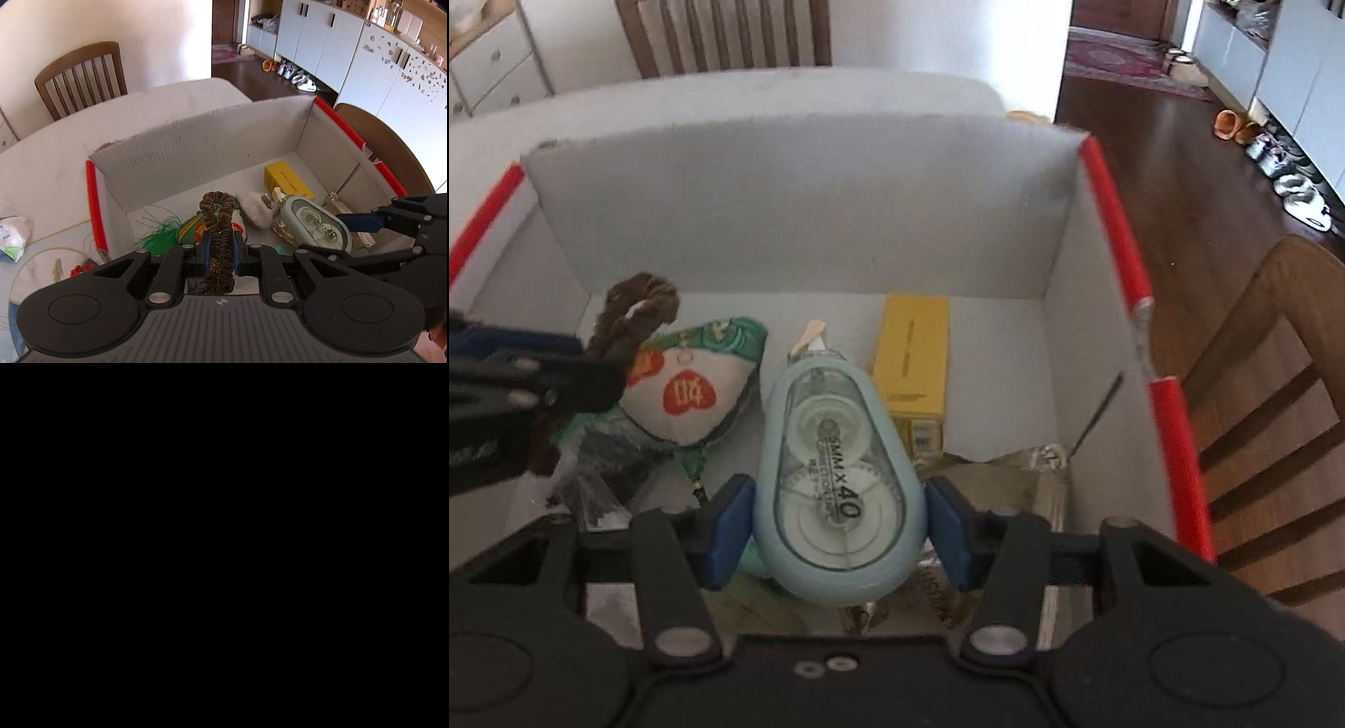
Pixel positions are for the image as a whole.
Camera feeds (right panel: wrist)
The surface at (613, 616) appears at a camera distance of 18.5 centimetres.
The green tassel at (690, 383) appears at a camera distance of 21.4 centimetres.
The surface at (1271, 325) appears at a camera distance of 37.0 centimetres.
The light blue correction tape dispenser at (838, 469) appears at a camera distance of 14.0 centimetres.
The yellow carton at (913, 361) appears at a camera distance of 22.3 centimetres.
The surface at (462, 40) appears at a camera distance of 71.3 centimetres.
